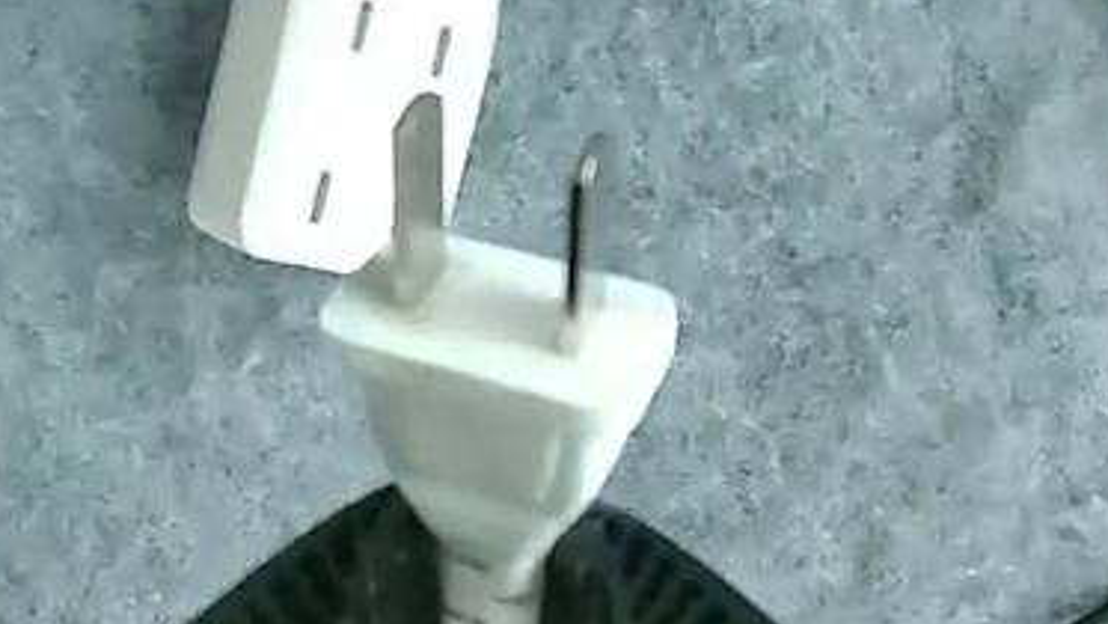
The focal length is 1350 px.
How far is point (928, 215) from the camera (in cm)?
23.6
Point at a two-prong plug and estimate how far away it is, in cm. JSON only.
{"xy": [500, 369], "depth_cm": 10.1}
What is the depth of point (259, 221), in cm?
17.9
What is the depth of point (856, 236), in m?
0.233
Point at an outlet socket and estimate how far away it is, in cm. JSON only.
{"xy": [346, 63], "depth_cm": 18.1}
